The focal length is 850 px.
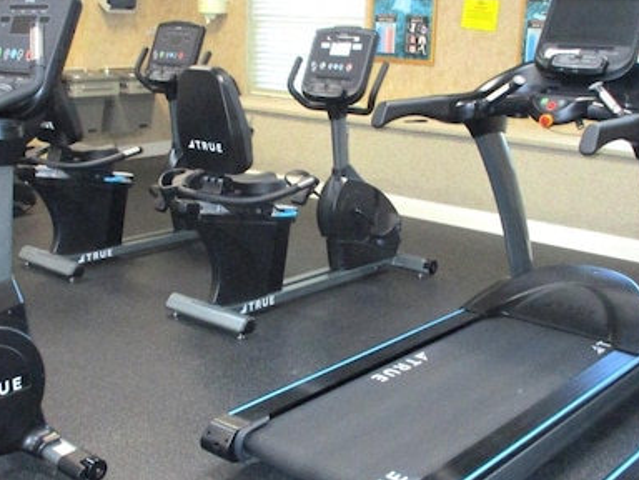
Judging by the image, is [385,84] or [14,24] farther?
[385,84]

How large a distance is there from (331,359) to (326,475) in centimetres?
120

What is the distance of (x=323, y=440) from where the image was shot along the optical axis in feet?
8.91

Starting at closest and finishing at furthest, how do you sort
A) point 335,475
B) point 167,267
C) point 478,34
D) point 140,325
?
point 335,475 < point 140,325 < point 167,267 < point 478,34

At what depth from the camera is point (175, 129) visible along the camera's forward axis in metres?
5.05

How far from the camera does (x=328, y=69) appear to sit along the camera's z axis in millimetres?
4561

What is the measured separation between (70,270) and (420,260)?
1.96 metres

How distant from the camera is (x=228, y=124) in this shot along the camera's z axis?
12.6 feet

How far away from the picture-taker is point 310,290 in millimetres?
4467

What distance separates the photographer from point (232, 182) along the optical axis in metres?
4.07

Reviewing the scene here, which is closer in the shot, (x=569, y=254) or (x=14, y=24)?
(x=14, y=24)

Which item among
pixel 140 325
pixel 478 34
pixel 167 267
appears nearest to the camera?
pixel 140 325

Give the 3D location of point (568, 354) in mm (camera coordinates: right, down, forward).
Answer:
(986, 452, 3441)

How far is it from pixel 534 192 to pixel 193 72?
2684mm

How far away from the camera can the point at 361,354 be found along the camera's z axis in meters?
3.38

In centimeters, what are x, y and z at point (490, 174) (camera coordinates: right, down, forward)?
(77, -30, 390)

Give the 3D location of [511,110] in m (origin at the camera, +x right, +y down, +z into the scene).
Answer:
(0.82, -0.55, 3.66)

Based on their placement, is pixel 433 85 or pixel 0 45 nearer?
pixel 0 45

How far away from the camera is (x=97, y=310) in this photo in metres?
4.20

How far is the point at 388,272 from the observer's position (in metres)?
4.97

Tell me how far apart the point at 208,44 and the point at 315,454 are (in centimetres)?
574

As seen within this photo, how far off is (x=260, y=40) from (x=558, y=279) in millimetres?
4456

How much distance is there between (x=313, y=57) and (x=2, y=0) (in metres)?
2.01
